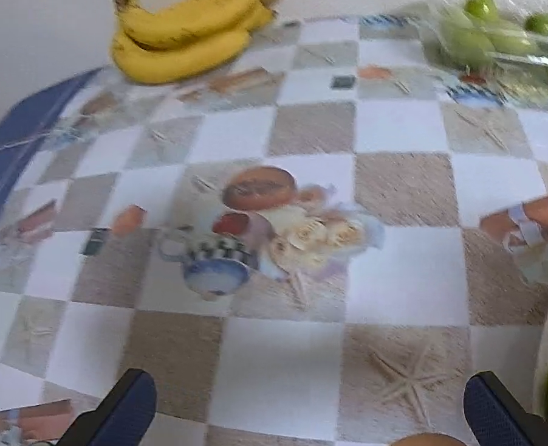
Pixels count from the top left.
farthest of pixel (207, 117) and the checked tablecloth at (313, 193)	Pixel (207, 117)
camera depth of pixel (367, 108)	28.0 cm
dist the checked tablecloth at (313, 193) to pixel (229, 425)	15.0 cm
